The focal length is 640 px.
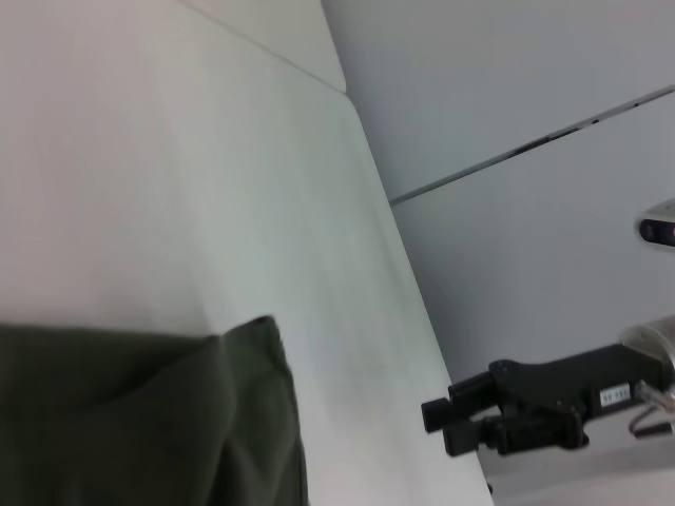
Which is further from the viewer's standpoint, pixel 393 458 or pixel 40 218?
pixel 393 458

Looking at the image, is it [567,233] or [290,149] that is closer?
[290,149]

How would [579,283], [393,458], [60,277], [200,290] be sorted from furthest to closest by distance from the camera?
[579,283]
[393,458]
[200,290]
[60,277]

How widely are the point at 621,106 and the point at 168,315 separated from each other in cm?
57.6

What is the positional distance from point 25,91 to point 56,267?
0.300 feet

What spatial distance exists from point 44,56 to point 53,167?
0.065 metres

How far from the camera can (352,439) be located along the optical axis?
0.500 m

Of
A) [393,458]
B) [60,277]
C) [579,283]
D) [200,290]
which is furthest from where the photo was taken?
[579,283]

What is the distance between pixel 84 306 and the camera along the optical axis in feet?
0.996

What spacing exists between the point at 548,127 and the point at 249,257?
0.449 m

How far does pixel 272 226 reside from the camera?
19.73 inches

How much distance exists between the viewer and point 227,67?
0.524 m

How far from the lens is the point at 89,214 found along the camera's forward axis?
327 mm

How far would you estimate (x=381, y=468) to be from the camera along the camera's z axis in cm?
52.6

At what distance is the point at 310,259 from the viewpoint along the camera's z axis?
54.1 cm

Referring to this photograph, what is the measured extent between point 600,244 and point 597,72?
191 mm

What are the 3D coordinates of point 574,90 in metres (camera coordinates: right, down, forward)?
(0.274, -0.188, 0.729)

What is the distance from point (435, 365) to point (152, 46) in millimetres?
477

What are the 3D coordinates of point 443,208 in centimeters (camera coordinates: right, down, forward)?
(14.1, -6.1, 80.1)

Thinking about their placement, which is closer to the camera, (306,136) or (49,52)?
(49,52)

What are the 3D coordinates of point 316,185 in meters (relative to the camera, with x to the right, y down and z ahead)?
(-0.013, -0.069, 0.610)

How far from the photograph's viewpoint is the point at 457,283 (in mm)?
801

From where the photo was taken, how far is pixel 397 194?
823mm
